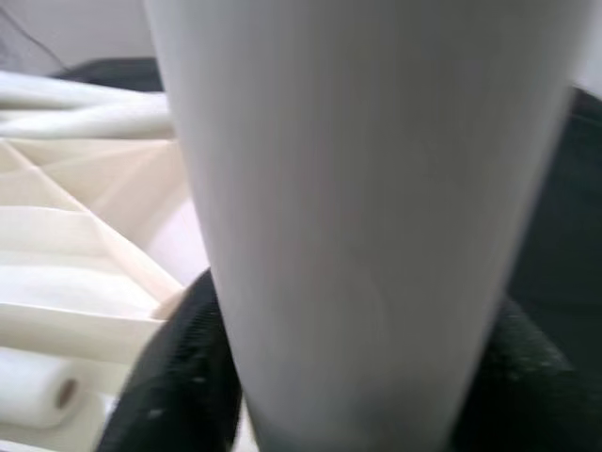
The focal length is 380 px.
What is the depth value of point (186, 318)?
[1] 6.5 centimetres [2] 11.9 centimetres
1
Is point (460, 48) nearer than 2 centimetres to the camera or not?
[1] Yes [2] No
2
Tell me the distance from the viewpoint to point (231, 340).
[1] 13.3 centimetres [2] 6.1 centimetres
2
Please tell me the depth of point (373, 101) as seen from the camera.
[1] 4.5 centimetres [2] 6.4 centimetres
1
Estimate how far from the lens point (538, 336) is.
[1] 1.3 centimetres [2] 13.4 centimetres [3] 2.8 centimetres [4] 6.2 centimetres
4
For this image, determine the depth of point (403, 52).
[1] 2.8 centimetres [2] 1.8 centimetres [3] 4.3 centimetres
3
